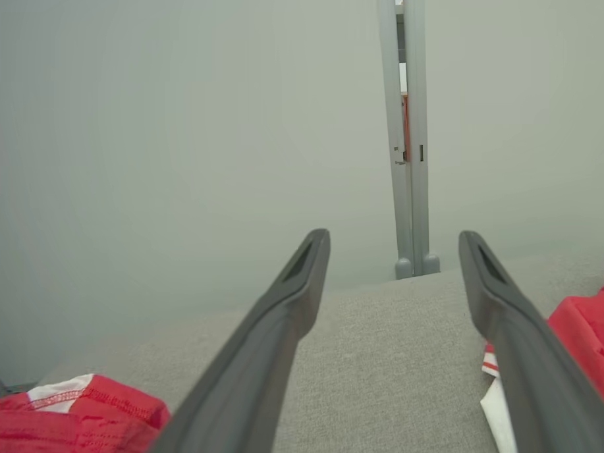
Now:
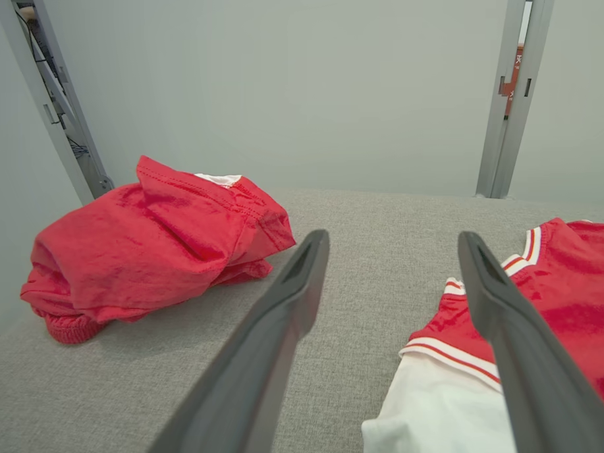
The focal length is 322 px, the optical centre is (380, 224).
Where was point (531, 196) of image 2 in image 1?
[452, 250]
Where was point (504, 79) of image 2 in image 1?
[398, 149]
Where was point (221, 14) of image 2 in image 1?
[79, 132]
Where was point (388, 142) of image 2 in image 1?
[298, 229]
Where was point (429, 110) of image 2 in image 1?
[332, 190]
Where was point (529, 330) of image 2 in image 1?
on the gripper
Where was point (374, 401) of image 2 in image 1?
out of view
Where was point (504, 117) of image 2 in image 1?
[408, 184]
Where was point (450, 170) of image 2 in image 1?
[368, 242]
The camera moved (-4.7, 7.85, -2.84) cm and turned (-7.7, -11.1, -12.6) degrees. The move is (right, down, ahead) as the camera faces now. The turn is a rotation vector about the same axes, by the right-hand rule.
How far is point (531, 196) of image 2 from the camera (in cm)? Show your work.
Same point in image 1: (452, 250)
Lens distortion: small
With the camera's turn undone = (452, 250) rotated by (7.7, 11.1, 12.6) degrees = (517, 230)
Disparity in y = 230 - 196 = 34 px
Pixels from centre = 230 - 224 = 6 px
Depth = (focal length * move down - pixels from centre * move ahead) / disparity = (322 * 7.85 - 6 * (-2.84)) / 34 = (2527.7 - (-17.04)) / 34 = 2544.74 / 34 = 74.8 cm
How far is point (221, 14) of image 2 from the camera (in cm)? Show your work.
Same point in image 1: (79, 132)
Lens distortion: too large to triangulate
Depth by eye ≈ 61.6 cm
